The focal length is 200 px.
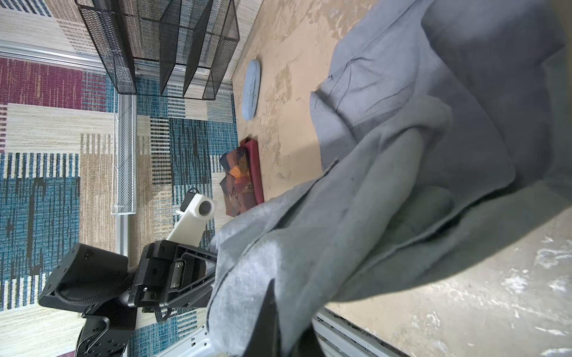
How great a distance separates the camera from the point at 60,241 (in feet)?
1.942

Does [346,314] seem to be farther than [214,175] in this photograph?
No

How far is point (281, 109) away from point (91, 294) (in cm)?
43.9

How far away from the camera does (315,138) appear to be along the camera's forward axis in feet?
1.235

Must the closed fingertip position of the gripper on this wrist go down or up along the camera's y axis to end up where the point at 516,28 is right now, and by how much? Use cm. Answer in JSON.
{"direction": "up", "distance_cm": 15.3}

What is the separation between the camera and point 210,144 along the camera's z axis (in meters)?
0.846

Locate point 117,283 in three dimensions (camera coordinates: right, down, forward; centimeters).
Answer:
(-21.5, 13.1, 26.0)

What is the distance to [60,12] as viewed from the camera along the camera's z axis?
0.529 meters

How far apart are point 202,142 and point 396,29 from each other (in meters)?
0.763

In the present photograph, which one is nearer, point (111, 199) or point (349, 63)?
point (349, 63)

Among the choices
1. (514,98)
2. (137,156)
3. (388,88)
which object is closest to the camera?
(514,98)

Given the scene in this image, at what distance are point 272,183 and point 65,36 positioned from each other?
0.740 metres

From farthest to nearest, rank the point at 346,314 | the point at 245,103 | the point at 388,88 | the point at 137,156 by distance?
the point at 137,156, the point at 245,103, the point at 346,314, the point at 388,88

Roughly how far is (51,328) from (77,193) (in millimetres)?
354

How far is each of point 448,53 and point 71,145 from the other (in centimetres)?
94.0

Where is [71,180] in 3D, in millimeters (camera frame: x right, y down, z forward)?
(-659, 11, 623)

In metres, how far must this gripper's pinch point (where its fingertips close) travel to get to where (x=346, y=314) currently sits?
0.305

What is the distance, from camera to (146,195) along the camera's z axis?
71.2 cm

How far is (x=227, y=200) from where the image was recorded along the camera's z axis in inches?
29.38

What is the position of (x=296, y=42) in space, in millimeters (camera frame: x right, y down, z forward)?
(29, -259, 416)

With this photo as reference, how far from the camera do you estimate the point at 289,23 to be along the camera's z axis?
43.8 cm

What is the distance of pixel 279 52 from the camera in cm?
48.4

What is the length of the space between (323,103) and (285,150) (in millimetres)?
165

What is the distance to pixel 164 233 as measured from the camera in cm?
72.0

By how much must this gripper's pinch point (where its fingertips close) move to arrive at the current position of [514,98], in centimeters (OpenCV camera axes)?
(17.1, -10.4, 5.3)

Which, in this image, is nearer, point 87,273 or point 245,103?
point 87,273

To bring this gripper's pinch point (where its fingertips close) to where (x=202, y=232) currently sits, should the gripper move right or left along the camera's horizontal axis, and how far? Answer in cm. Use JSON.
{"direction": "left", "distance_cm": 12.2}
